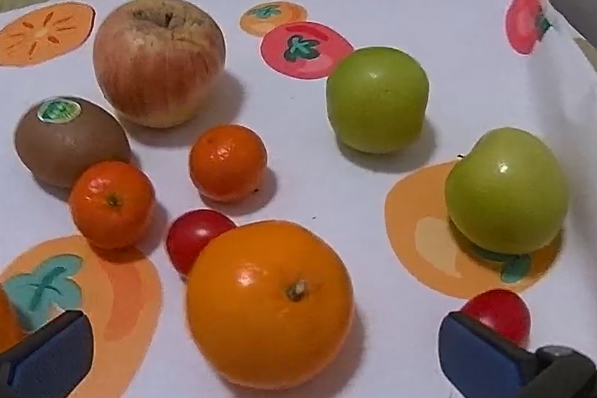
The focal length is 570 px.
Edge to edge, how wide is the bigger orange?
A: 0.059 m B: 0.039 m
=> A: 0.059 m
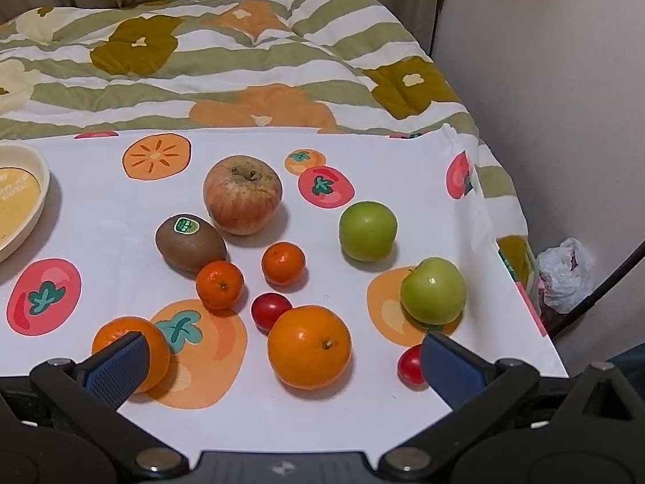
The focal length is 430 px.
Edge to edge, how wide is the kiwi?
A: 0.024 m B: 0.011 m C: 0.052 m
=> C: 0.052 m
